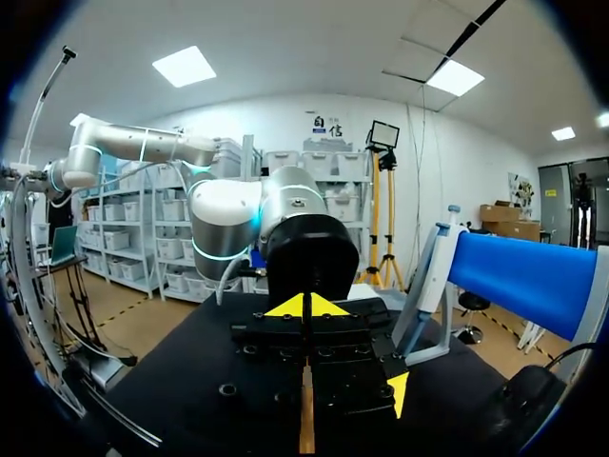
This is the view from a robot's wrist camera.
Query: Range to pixel [281, 96]? Tell me briefly.
Result: 7 feet or so.
Query: i need the depth for pixel [227, 98]
Tell me briefly.
Result: Depth: 7 feet.
Query: What depth would a depth sensor at the camera report for pixel [221, 108]? Tell me briefly.
Result: 7 feet from the camera.
